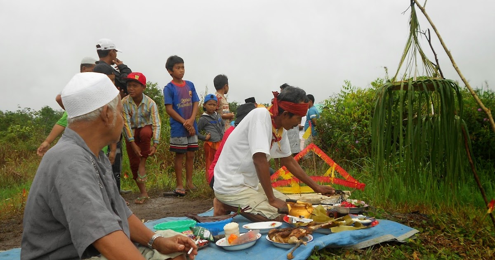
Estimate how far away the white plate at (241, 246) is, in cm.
283.6
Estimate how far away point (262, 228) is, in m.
3.232
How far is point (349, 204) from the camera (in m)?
3.518
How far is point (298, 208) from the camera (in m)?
3.457
